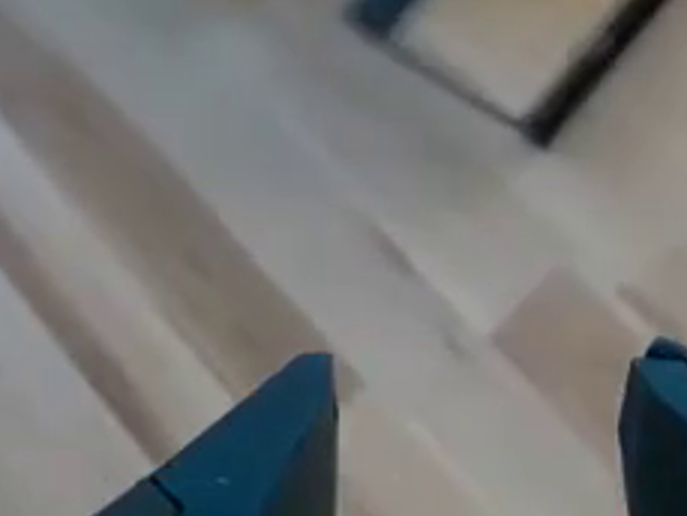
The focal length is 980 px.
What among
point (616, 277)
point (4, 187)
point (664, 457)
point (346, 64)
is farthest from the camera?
point (4, 187)

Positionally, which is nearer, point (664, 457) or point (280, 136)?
point (664, 457)

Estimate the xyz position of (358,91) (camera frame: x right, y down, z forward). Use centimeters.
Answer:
(0.6, -6.4, 37.0)

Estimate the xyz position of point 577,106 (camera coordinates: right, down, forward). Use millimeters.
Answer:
(83, -54, 339)

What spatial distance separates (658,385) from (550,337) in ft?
0.818

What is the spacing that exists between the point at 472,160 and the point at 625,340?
0.084 m

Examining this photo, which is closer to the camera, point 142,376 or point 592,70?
point 592,70

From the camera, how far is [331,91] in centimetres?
37.4

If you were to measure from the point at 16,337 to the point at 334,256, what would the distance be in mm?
148

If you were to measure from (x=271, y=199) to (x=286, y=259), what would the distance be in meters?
0.024

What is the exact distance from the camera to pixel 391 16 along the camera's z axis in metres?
0.173

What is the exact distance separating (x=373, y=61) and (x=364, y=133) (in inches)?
1.09

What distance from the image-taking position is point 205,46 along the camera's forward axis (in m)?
0.395

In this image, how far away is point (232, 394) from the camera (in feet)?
1.257

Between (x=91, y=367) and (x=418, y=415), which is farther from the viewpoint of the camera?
(x=91, y=367)

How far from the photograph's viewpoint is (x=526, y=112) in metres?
0.345

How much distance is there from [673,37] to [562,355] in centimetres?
11.7

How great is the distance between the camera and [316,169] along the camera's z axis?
37.5 centimetres

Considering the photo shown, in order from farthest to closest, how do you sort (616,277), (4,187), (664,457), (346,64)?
(4,187) > (346,64) > (616,277) > (664,457)

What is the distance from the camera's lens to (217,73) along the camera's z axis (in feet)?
1.286

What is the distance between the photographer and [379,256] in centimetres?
36.4

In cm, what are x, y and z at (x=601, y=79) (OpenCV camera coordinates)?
(9.1, -6.3, 33.7)

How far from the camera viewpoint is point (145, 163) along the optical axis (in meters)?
0.402
